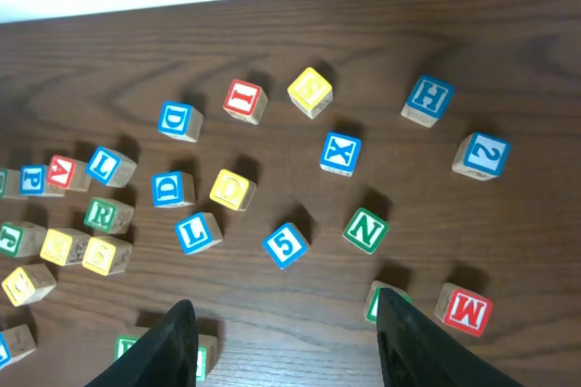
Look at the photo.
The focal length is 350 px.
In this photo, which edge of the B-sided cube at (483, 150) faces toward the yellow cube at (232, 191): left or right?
Left
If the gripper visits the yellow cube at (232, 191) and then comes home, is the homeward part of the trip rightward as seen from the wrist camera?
Yes
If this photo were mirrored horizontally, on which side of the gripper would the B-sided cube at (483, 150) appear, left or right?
Left
